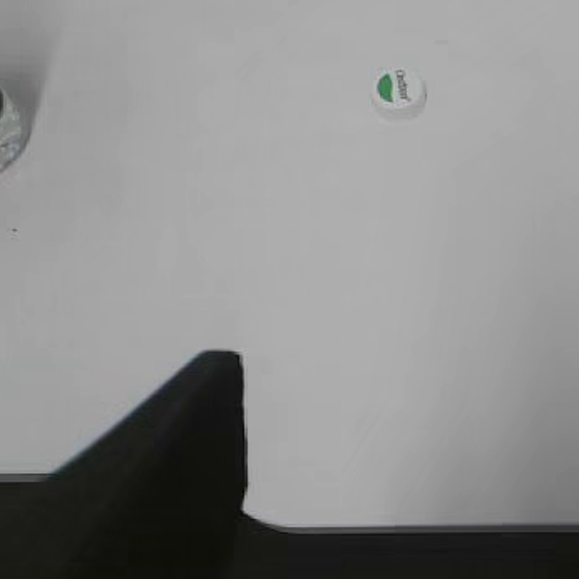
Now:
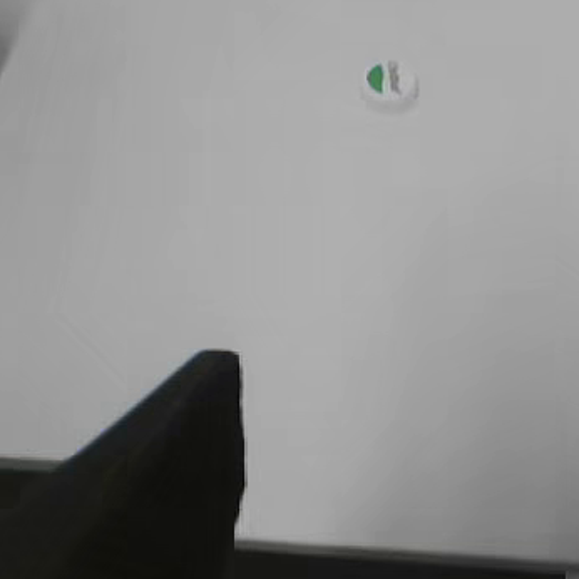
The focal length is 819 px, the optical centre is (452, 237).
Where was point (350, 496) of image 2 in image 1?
[396, 490]
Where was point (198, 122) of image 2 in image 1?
[222, 148]
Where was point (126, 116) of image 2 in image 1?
[155, 148]
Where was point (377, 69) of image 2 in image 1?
[386, 78]
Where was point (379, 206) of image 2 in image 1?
[398, 214]
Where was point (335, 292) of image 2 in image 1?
[365, 300]
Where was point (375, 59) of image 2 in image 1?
[384, 69]
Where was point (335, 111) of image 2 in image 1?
[349, 124]
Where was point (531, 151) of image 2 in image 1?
[538, 145]
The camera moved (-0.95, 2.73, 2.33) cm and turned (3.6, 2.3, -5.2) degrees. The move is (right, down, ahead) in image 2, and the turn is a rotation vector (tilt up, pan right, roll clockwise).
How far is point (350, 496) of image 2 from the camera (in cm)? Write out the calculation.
Match in image 1: (396, 490)
Lens distortion: small
Without the rotation = (396, 490) rotated by (-3.6, -2.3, 5.2) degrees = (336, 541)
Parallax in y = 541 - 496 = 45 px
Pixels from centre = 541 - 237 = 304 px
Depth = (focal length · move down - pixels from centre · move ahead) / parallax = (819 · 2.73 - 304 · 2.33) / 45 = (2235.87 - 708.32) / 45 = 1527.55 / 45 = 33.9 cm
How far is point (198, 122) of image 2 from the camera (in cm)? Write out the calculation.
Match in image 1: (222, 148)
Lens distortion: small
Without the rotation = (222, 148) rotated by (-3.6, -2.3, 5.2) degrees = (194, 177)
Parallax in y = 177 - 122 = 55 px
Pixels from centre = 177 - 237 = -60 px
Depth = (focal length · move down - pixels from centre · move ahead) / parallax = (819 · 2.73 - (-60) · 2.33) / 55 = (2235.87 - (-139.8)) / 55 = 2375.67 / 55 = 43.2 cm
